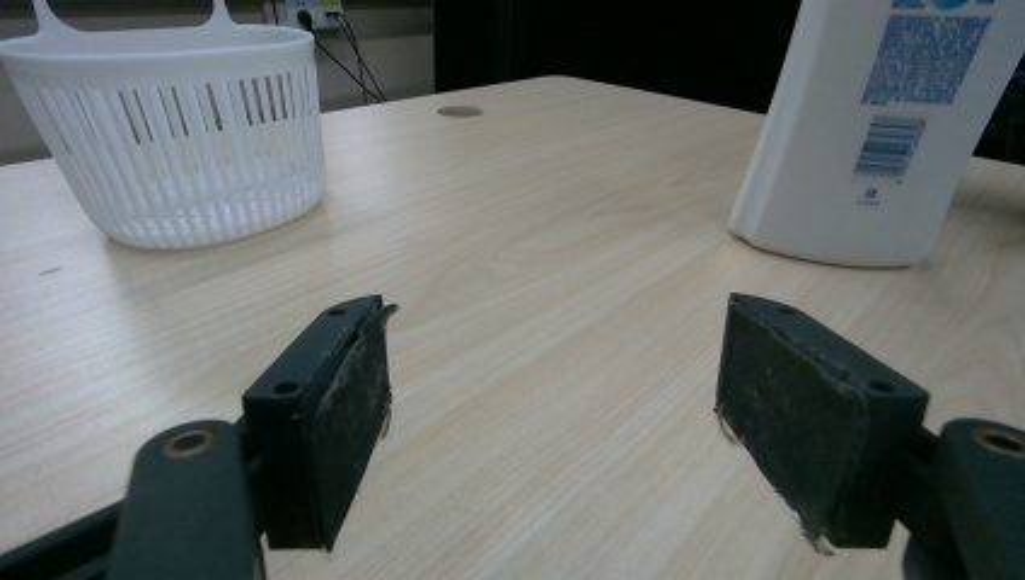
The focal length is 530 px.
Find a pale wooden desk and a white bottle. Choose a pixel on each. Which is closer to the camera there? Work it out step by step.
Pale wooden desk: at (545, 242), depth: about 30.3 cm
White bottle: at (883, 124), depth: about 25.7 cm
Compare the depths: 25.7 < 30.3
Closer: white bottle
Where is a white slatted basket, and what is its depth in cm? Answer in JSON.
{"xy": [182, 134], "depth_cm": 24.4}
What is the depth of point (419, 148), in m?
0.451
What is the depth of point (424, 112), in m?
0.568
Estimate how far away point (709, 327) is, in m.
0.237
